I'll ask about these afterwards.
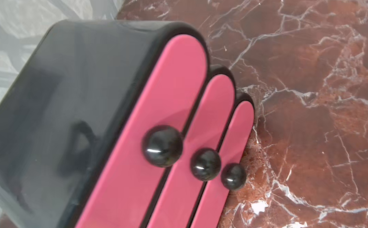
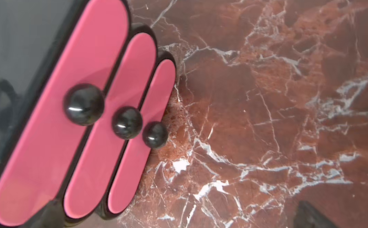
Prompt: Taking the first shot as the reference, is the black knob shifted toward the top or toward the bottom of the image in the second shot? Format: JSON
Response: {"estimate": "toward the top"}

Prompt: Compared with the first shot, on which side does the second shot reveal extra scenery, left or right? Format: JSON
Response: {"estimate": "right"}

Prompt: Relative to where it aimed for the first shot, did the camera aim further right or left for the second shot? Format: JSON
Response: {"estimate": "right"}

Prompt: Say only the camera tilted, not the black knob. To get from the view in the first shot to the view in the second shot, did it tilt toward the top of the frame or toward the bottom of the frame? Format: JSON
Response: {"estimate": "toward the bottom of the frame"}

